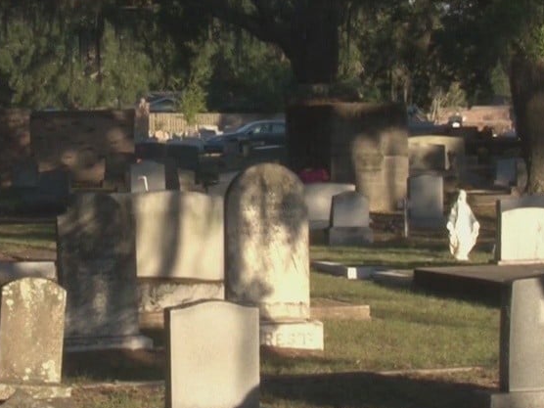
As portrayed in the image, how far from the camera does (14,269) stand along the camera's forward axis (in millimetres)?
19170

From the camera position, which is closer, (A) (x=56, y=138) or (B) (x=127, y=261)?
(B) (x=127, y=261)

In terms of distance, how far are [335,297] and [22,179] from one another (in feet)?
61.7

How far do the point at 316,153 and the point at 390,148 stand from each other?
1485 millimetres

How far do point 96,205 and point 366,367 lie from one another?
2.63 meters

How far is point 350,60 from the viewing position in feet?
137

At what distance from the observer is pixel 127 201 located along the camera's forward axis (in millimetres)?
16310

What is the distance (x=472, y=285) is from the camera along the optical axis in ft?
55.1

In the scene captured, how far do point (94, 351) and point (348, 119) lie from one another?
52.4 ft

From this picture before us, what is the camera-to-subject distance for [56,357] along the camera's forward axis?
10888mm

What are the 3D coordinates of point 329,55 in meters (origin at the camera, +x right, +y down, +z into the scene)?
(1.14, -2.96, 32.95)

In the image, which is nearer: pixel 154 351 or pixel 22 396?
pixel 22 396

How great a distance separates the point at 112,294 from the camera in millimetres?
13727

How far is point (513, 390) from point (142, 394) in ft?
9.05

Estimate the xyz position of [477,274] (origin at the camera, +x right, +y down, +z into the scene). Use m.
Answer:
(2.14, 0.73, 17.15)

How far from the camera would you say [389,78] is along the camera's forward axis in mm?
37496

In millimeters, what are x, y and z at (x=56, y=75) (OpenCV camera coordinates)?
(-9268, -5505, 71222)

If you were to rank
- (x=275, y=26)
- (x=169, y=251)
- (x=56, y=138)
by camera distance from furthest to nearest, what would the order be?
(x=56, y=138) > (x=275, y=26) > (x=169, y=251)

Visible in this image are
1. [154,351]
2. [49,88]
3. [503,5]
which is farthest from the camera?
[49,88]

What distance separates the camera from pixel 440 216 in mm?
25825

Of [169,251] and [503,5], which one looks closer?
[169,251]

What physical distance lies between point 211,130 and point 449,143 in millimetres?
37709

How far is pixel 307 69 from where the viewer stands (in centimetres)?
3307
